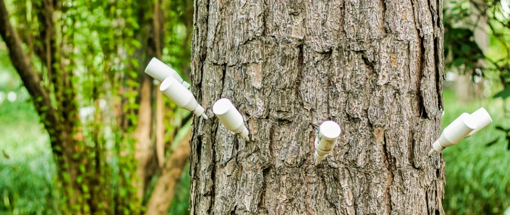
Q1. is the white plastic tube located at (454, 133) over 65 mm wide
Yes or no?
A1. no

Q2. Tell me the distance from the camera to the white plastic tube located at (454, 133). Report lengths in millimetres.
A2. 1056

